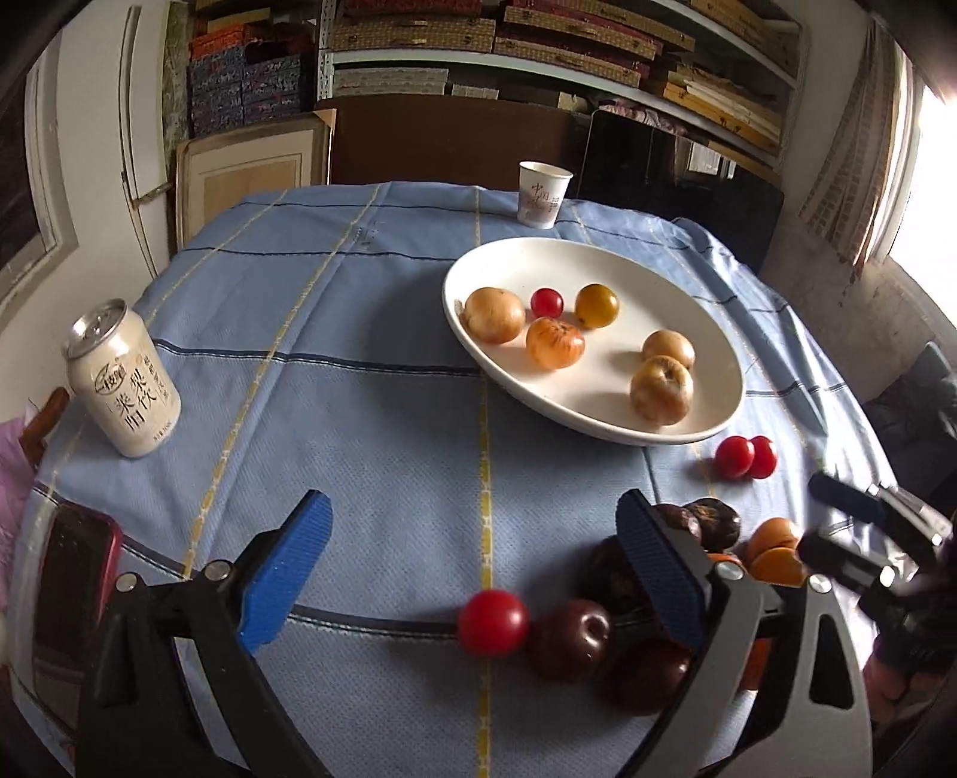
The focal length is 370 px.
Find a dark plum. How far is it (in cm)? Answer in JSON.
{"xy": [569, 640], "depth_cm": 11.5}
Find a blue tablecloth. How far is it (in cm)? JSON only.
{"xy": [371, 382], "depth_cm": 23.6}
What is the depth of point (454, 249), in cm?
38.3
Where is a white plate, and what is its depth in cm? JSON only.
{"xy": [718, 382], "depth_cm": 25.4}
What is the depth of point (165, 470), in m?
0.166
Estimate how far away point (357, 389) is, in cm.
23.1
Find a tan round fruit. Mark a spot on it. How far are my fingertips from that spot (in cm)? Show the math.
Where the fingertips would meet: at (472, 490), depth ≈ 13.1 cm
Tan round fruit: at (493, 314), depth ≈ 24.5 cm
Ahead = object depth - fingertip depth = 24.5 - 13.1 = 11.4 cm
Right of the fingertips ≈ 1.4 cm
Down from the fingertips ≈ -8.9 cm
Straight-line distance = √(ahead² + right² + down²) = √(11.4² + 1.4² + (-8.9)²) = 14.5 cm
